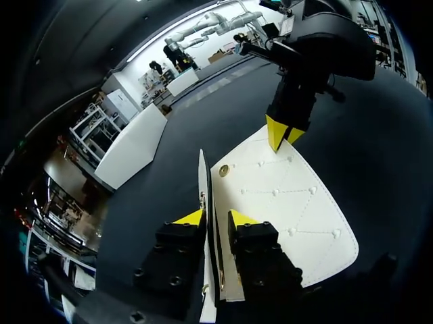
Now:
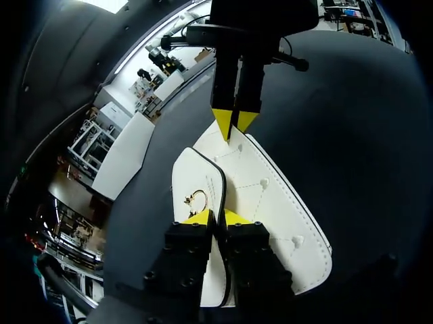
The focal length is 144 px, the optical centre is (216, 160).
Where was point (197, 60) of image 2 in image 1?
[210, 61]
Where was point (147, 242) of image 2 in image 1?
hidden
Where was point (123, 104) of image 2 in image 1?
[130, 94]
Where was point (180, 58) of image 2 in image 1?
[194, 56]
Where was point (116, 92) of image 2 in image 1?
[125, 80]
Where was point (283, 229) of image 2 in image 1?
[325, 225]
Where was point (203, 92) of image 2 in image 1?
[224, 94]
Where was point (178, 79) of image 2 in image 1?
[192, 77]
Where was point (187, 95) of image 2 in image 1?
[205, 95]
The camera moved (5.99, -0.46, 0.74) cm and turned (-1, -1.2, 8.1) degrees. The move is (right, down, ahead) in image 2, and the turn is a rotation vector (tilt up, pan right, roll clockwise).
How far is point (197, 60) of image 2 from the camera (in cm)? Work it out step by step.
In image 1: (210, 61)
Lens distortion: too large to triangulate
Depth by eye ≈ 408.7 cm
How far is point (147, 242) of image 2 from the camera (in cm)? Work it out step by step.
In image 1: hidden, so can't triangulate
Depth by eye ≈ 23.9 cm
